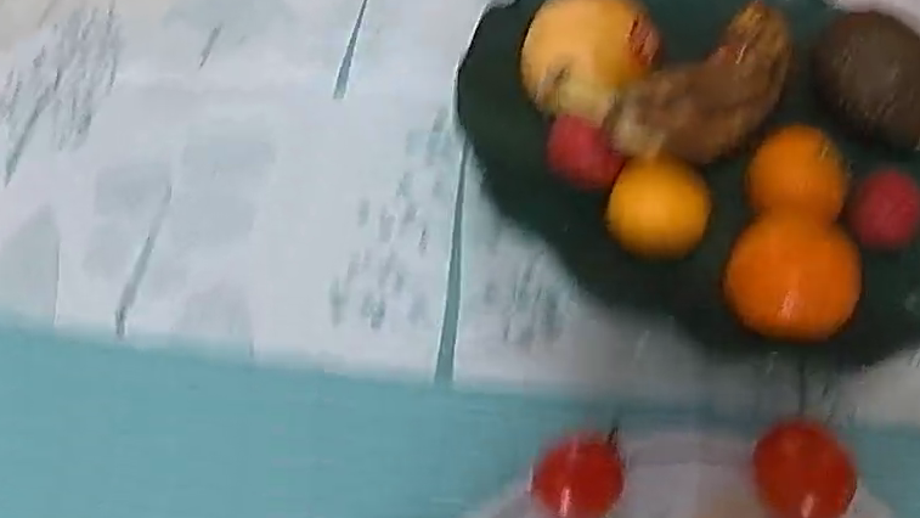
Were the red tomato at (x=805, y=474) and the yellow fruit at (x=656, y=204) swapped, would the camera then see the red tomato at (x=805, y=474) to the right or left of the yellow fruit at (x=656, y=204)?
[A] right
[B] left
[B]
In the camera view, does sliding the yellow fruit at (x=656, y=204) away from the red tomato at (x=805, y=474) mean moving it left or right?
[A] right
[B] left
[B]
